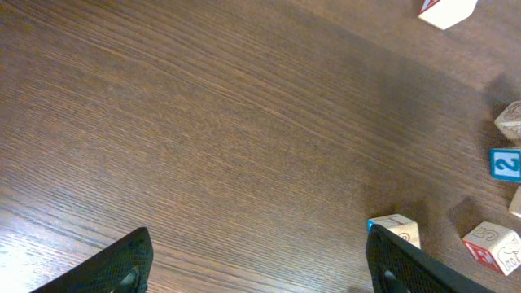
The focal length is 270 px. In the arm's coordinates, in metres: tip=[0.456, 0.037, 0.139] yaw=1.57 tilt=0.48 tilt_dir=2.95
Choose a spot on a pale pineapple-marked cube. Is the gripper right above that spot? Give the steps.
Pale pineapple-marked cube: at (507, 121)
Going straight down, the gripper lands at: (244, 186)
Offset right in the picture ~ 0.253 m
Offset up in the picture ~ 0.063 m
Picture right, in the arm's axes = (cos(yaw), sin(yaw)) = (cos(1.57), sin(1.57)) = (0.001, 1.000)
Picture up, in the arm's axes = (-sin(yaw), cos(yaw)) = (-1.000, 0.001)
Move = offset right * picture right + offset up * picture up = 0.253 * (0.001, 1.000) + 0.063 * (-1.000, 0.001) = (-0.063, 0.253) m
Target = tip + move = (0.456, 0.037) + (-0.063, 0.253) = (0.393, 0.290) m
Distance to move = sqrt((-0.063)**2 + 0.253**2) = 0.261 m
Lined up (within 0.02 m)? 0.261 >= 0.02, so no
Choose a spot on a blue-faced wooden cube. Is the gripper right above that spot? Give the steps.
Blue-faced wooden cube: at (505, 157)
Going straight down, the gripper lands at: (244, 186)
Offset right in the picture ~ 0.249 m
Offset up in the picture ~ 0.028 m
Picture right, in the arm's axes = (cos(yaw), sin(yaw)) = (cos(1.57), sin(1.57)) = (0.001, 1.000)
Picture up, in the arm's axes = (-sin(yaw), cos(yaw)) = (-1.000, 0.001)
Move = offset right * picture right + offset up * picture up = 0.249 * (0.001, 1.000) + 0.028 * (-1.000, 0.001) = (-0.028, 0.249) m
Target = tip + move = (0.456, 0.037) + (-0.028, 0.249) = (0.428, 0.286) m
Distance to move = sqrt((-0.028)**2 + 0.249**2) = 0.251 m
Lined up (within 0.02 m)? 0.251 >= 0.02, so no
